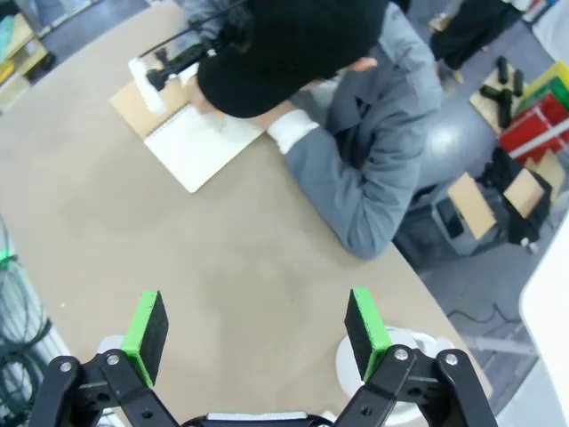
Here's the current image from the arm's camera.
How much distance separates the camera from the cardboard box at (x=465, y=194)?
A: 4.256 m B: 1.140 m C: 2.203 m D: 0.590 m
B
